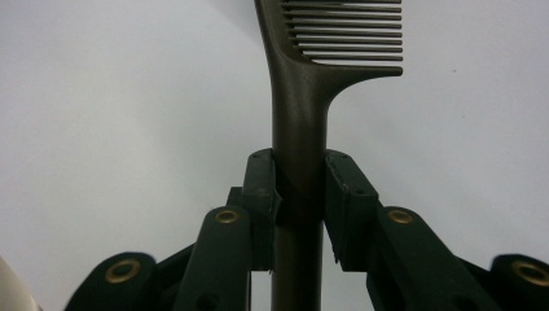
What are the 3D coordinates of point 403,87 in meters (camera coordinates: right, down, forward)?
(0.105, -0.055, 0.228)

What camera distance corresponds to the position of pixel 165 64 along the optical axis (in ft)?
0.742

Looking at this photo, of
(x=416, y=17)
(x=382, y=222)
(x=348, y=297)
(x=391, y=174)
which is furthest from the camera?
(x=416, y=17)

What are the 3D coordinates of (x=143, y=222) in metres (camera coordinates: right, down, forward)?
(-0.091, 0.047, 0.195)

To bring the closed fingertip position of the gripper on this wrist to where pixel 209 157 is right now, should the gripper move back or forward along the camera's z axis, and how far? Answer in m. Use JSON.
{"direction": "forward", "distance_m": 0.096}

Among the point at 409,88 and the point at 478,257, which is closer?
the point at 478,257

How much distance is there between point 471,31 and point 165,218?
11.62 inches

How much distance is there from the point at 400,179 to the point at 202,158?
0.484 feet

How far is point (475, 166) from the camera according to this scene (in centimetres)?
21.3

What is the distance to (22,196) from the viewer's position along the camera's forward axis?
0.645ft

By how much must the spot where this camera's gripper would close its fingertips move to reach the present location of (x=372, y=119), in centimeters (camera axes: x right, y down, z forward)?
(6.8, -3.4, 10.7)

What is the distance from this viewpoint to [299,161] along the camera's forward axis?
7.8 cm

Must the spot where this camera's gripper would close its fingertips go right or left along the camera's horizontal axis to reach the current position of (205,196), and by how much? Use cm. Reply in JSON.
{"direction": "left", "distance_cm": 5.8}

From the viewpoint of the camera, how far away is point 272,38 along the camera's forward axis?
74mm

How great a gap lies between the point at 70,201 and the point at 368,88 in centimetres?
23.8

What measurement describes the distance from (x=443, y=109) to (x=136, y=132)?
0.240 meters

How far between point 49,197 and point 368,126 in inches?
9.38

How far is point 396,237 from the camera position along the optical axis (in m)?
0.061

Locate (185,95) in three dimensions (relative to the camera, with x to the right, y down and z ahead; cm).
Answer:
(-6.9, -4.7, 22.0)

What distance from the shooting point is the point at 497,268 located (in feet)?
0.188

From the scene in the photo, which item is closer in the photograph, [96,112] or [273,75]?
[273,75]

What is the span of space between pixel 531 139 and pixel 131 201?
1.010 feet

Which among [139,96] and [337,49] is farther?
[139,96]

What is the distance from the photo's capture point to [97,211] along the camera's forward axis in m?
0.196

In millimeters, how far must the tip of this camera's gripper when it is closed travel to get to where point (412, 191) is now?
134

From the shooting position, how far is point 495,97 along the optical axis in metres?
0.228

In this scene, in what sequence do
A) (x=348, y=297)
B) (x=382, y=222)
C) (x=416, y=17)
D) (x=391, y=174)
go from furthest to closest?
(x=416, y=17) → (x=391, y=174) → (x=348, y=297) → (x=382, y=222)
